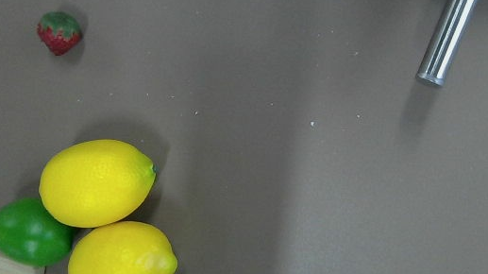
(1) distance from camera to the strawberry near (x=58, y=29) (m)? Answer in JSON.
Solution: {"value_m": 0.349}
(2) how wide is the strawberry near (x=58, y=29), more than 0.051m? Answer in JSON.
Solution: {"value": false}
